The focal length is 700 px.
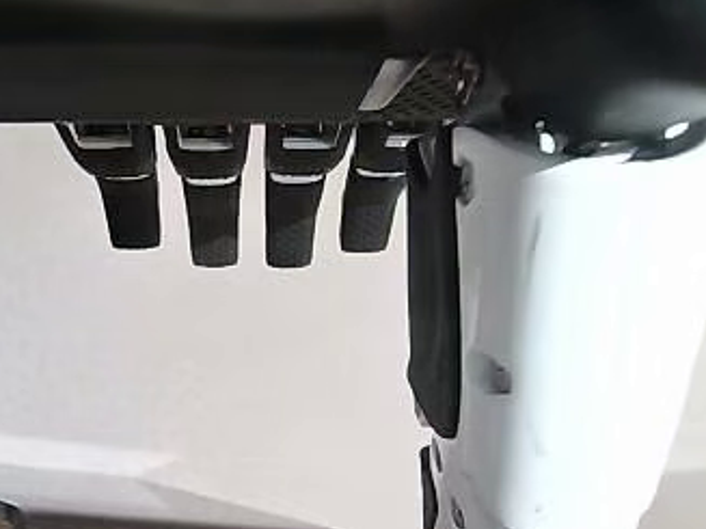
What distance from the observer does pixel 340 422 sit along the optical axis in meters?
1.041

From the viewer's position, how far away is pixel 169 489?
78.5 cm

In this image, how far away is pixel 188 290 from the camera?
886 mm

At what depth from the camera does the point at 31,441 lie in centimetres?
67.4

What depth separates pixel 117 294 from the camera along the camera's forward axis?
0.799 meters

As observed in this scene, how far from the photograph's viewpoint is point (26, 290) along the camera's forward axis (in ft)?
2.333

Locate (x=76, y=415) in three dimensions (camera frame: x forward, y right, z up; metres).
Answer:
(0.720, -0.308, -0.167)

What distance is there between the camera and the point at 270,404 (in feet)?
3.104

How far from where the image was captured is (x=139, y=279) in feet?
2.722

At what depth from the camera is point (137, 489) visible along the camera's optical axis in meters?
0.753
